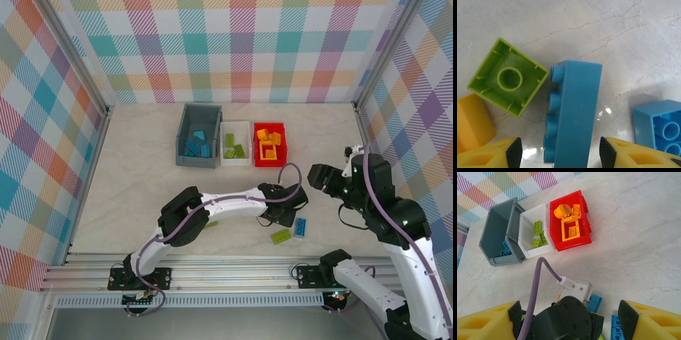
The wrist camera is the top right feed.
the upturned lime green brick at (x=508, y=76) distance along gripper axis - 0.8 in
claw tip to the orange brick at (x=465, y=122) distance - 2.3 in
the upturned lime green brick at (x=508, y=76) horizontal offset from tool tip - 1.3 in left
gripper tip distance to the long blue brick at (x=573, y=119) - 1.0 in
